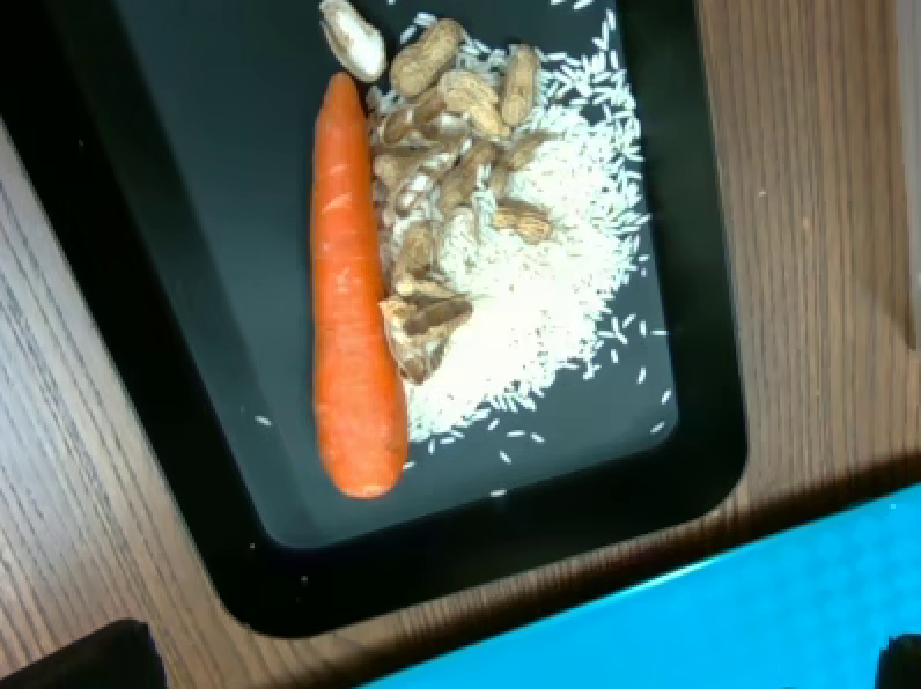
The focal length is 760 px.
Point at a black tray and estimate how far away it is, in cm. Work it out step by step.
Position in the image: (172, 186)
Opposite edges: (92, 311), (721, 229)
Size in pixels = sqrt((721 - 92)**2 + (311 - 229)**2) = 634 px
Physical size ~ 19.4 cm
Depth = focal length * physical size / size in pixels = 760 * 19.4 / 634 = 23.3 cm
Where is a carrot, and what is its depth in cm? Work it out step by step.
Position in the image: (357, 380)
Opposite edges: (325, 97), (369, 497)
Size in pixels = sqrt((369 - 325)**2 + (497 - 97)**2) = 402 px
Physical size ~ 12.7 cm
Depth = focal length * physical size / size in pixels = 760 * 12.7 / 402 = 24.0 cm
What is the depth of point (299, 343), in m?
0.261
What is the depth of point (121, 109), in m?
0.226
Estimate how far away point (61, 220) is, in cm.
20.8
